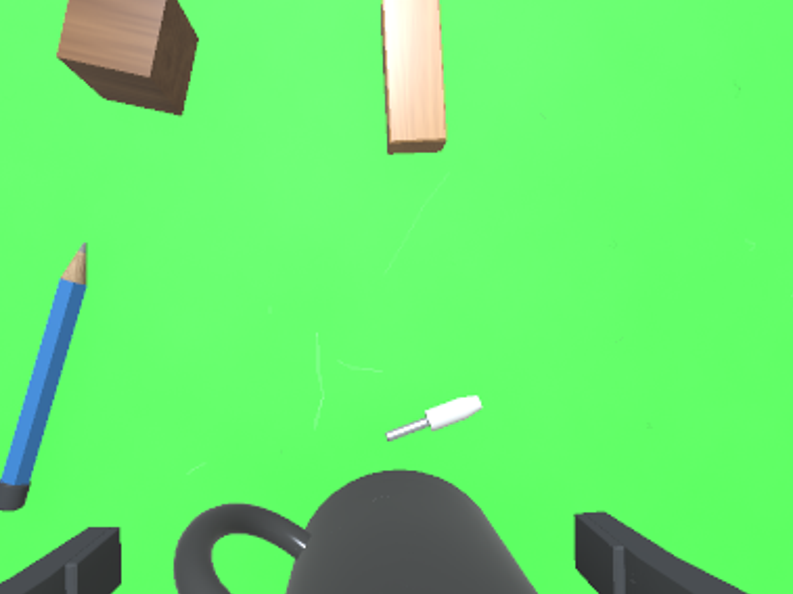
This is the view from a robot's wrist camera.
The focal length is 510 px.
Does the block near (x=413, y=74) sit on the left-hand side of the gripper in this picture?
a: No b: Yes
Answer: a
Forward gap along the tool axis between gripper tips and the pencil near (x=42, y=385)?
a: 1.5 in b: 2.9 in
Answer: b
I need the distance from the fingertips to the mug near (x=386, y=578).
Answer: 0.4 in
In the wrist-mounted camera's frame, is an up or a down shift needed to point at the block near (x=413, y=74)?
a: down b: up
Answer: b
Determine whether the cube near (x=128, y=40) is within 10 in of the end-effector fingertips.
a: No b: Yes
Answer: b
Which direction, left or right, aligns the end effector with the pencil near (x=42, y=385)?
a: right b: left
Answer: b
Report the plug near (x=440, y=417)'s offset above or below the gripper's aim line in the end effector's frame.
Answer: up by 0.7 in
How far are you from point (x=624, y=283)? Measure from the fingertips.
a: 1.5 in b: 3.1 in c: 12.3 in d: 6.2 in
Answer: d
